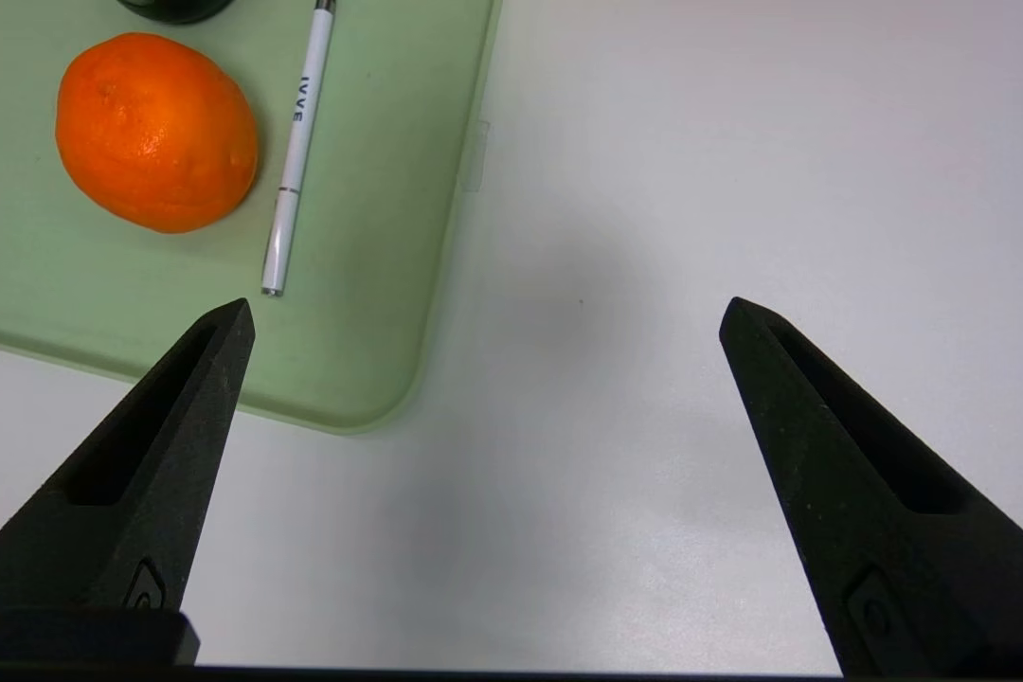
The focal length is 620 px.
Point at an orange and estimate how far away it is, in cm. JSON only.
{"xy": [155, 119], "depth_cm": 21.6}
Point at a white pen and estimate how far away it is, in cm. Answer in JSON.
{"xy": [295, 176], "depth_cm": 27.0}
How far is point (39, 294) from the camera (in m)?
0.304
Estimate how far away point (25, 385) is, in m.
0.305
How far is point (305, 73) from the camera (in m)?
0.270
